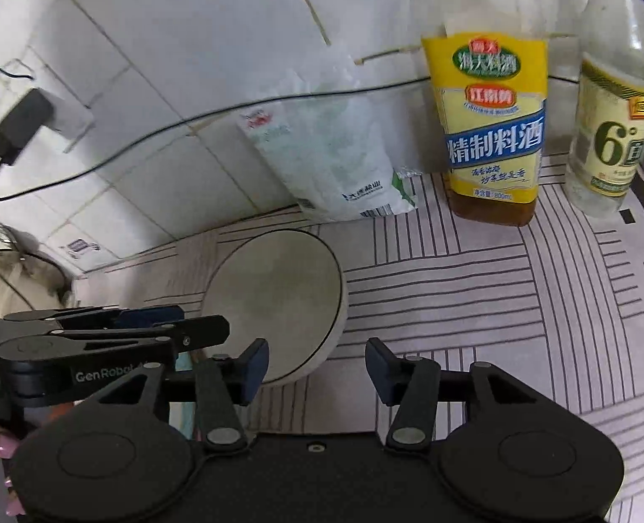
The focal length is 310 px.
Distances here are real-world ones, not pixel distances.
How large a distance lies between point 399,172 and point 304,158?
111mm

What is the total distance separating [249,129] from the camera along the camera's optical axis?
9.21 inches

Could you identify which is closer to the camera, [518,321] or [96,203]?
[518,321]

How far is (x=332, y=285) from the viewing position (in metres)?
0.21

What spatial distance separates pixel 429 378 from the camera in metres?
0.08

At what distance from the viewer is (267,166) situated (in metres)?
0.31

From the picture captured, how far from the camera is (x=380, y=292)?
9.84 inches

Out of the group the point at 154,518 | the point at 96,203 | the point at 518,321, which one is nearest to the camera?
the point at 154,518

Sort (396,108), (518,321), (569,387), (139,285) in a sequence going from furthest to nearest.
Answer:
(139,285) > (396,108) > (518,321) > (569,387)

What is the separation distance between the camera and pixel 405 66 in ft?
0.68

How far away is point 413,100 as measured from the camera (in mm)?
232

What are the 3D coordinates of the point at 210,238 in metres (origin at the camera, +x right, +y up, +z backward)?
(-0.140, 0.030, -0.375)

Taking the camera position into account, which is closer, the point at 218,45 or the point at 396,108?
the point at 218,45

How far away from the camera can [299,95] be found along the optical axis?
207mm

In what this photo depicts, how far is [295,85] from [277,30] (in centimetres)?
5.0

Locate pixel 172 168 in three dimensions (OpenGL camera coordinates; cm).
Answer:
(-16.5, 10.4, -30.8)

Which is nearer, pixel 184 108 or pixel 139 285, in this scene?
pixel 184 108

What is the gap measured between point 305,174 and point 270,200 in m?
0.12

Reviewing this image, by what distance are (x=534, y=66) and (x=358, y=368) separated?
0.766 feet

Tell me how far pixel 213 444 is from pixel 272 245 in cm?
20.3

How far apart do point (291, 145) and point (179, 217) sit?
22.4 cm

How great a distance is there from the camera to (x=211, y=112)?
249 millimetres

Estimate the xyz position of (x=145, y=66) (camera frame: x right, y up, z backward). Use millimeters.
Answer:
(-150, 171, -199)
